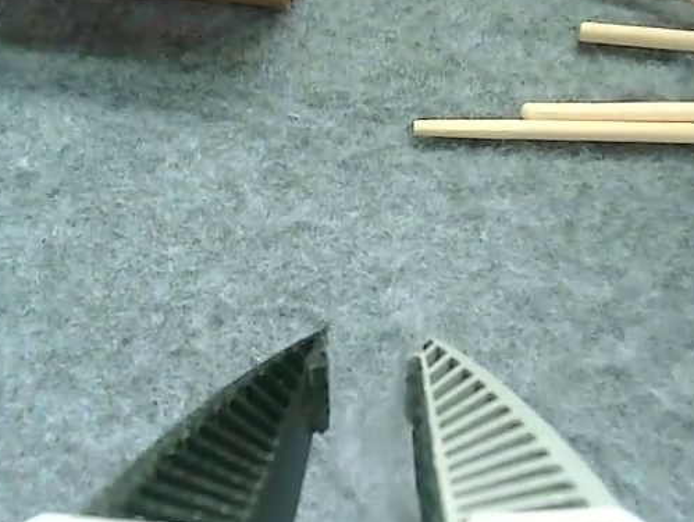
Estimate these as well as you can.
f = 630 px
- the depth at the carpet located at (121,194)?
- Maybe 193 millimetres.
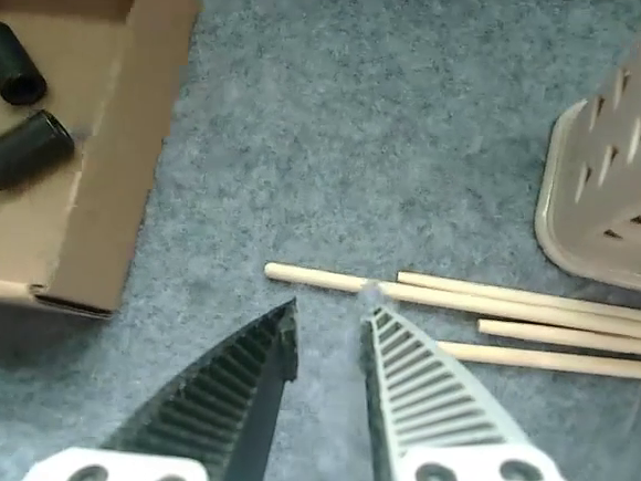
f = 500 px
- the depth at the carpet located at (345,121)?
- Maybe 209 millimetres.
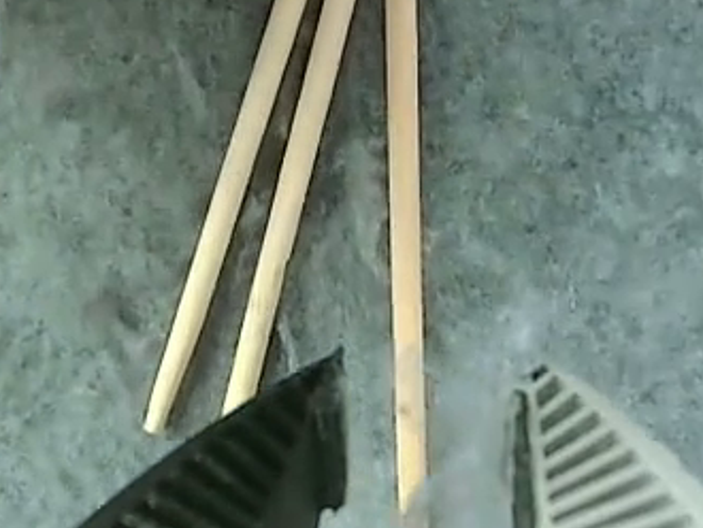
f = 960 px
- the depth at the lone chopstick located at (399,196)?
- Maybe 180 millimetres.
